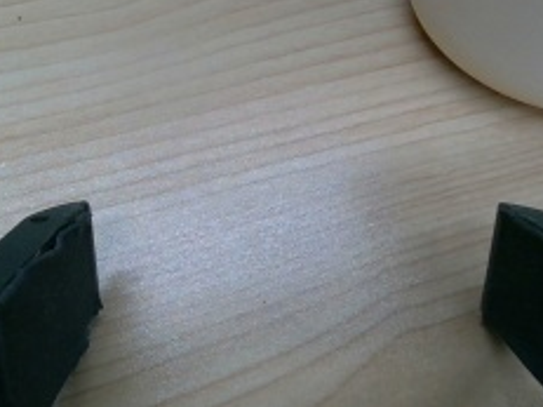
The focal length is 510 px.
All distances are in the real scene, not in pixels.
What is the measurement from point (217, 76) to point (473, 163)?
0.066 m

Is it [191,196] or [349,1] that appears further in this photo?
[349,1]

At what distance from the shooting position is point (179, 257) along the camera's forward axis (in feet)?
0.351

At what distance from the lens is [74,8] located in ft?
0.460

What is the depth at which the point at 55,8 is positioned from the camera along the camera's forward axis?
0.140 meters

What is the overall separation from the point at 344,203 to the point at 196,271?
36mm

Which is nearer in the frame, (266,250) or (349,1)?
(266,250)

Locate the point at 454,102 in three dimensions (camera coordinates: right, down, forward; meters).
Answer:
(0.046, -0.025, 0.131)

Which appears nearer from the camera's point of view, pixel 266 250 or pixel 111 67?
pixel 266 250

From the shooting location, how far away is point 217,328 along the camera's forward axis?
0.100 m

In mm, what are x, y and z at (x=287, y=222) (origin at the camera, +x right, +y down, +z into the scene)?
(3, 4, 112)

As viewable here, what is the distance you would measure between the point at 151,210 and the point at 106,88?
3.8cm

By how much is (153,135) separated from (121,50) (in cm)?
3.0

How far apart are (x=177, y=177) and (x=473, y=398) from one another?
0.247 feet

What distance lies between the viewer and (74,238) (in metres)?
0.078

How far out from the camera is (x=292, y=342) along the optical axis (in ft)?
0.328

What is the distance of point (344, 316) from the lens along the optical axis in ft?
0.338

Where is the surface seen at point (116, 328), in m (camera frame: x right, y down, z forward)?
(-0.031, 0.025, 0.099)

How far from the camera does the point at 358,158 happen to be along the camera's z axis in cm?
12.1

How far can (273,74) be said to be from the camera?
0.132 metres
